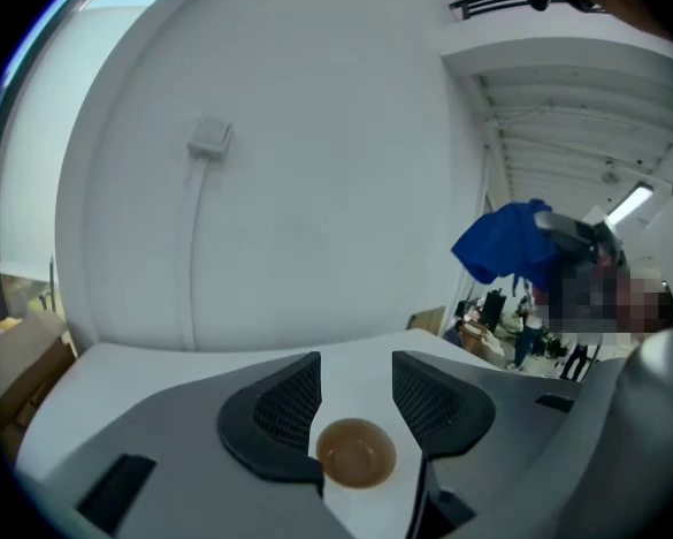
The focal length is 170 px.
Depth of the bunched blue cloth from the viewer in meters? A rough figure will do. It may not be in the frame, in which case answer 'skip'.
0.13
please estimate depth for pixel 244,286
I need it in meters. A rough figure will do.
0.45
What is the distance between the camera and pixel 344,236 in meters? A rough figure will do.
0.58
